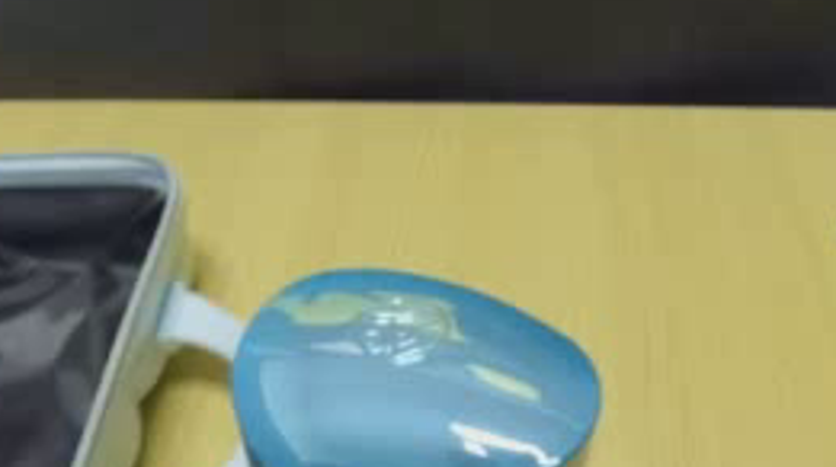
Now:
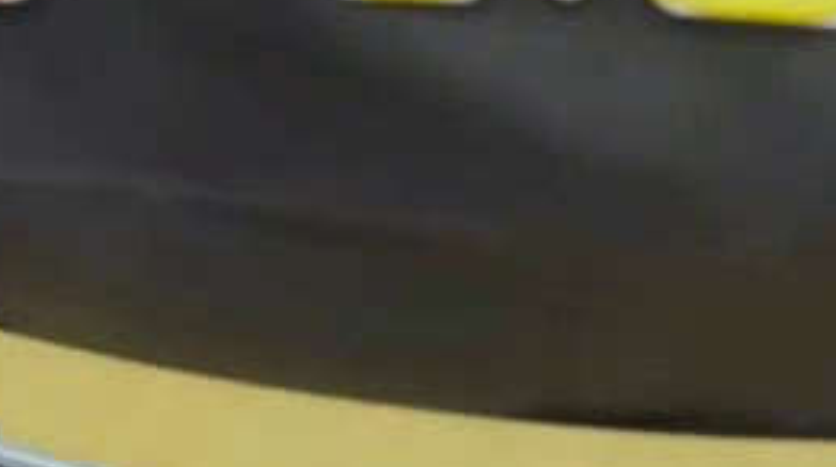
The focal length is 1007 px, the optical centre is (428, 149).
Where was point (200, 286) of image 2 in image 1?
out of view
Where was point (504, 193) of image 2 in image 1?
out of view
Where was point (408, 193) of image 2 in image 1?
out of view
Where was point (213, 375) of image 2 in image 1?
out of view
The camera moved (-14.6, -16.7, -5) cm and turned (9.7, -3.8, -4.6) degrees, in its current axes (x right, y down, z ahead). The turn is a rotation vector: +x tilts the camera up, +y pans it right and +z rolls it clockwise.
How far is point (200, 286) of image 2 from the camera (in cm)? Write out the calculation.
In image 1: out of view, so can't triangulate
Depth by eye ≈ 81.6 cm
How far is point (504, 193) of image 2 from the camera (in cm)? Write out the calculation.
In image 1: out of view, so can't triangulate
Depth by eye ≈ 69.4 cm
